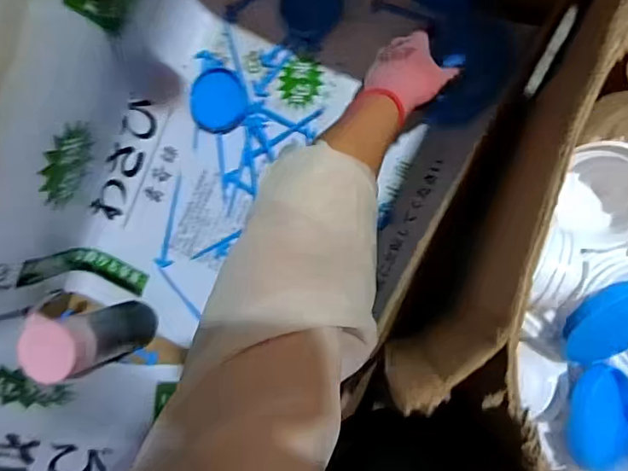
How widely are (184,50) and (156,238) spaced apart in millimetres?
260

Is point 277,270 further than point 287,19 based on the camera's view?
No

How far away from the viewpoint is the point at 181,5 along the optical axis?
683mm

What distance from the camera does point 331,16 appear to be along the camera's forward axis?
0.689 m

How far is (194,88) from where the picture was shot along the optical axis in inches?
27.46

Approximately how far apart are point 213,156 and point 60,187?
20.1 centimetres

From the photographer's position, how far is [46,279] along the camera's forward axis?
25.58 inches

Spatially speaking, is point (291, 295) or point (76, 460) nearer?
point (291, 295)

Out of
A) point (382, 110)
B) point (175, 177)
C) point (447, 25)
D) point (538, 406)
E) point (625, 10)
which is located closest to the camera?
point (625, 10)

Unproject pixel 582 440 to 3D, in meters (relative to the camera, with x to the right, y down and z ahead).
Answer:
(0.216, 0.166, 0.404)

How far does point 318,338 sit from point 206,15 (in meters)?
0.565

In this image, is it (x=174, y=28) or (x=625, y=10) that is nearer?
(x=625, y=10)

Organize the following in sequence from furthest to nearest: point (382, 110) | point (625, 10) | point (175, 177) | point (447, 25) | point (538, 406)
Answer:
1. point (175, 177)
2. point (447, 25)
3. point (382, 110)
4. point (538, 406)
5. point (625, 10)

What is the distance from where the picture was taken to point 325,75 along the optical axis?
0.687 metres

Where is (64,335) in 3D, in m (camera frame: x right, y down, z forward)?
(-0.267, 0.108, 0.545)

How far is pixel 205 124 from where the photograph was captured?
709 millimetres

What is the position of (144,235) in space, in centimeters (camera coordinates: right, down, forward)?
(-24.3, 0.2, 73.7)

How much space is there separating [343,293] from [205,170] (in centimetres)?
43.9

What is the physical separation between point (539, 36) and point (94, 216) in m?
0.601

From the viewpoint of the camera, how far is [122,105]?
0.670m

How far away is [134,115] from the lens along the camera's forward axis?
692 mm

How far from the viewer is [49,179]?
0.573 m

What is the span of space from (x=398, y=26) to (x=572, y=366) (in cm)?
47.1
